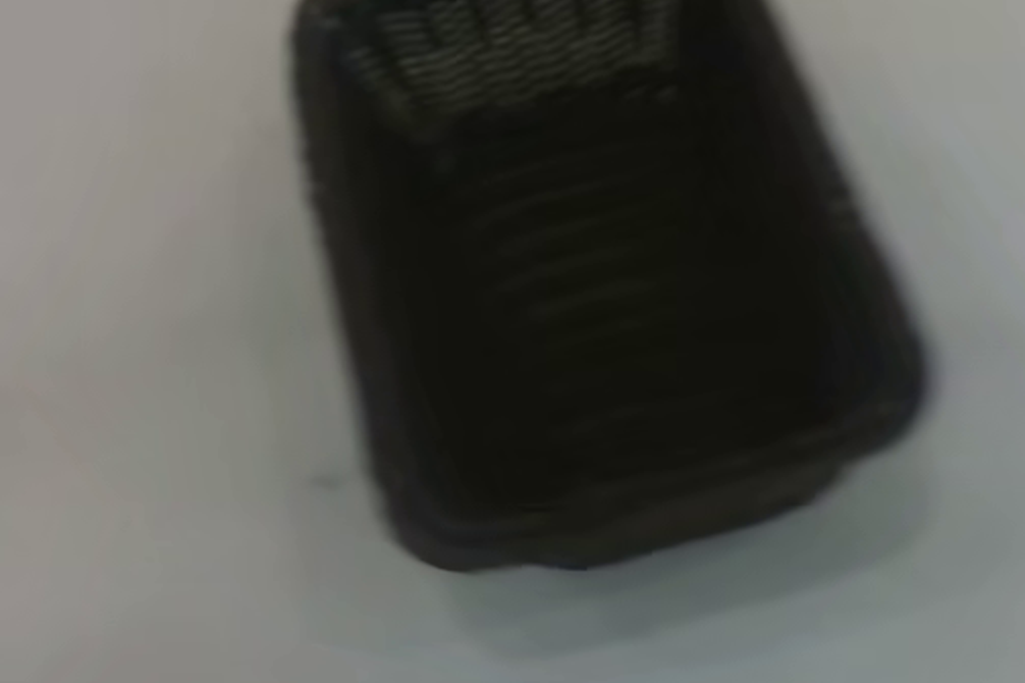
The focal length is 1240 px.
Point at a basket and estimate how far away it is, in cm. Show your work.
Pixel: (408, 494)
Edge pixels: (338, 301), (849, 188)
Size in pixels = √((849 − 338)² + (301 − 188)²) = 523 px
True size ≈ 19.1 cm
Distance = focal length × true size / size in pixels = 1240 × 19.1 / 523 = 45.3 cm
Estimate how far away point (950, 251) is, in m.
0.569
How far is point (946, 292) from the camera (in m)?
0.558
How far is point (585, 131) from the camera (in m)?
0.610
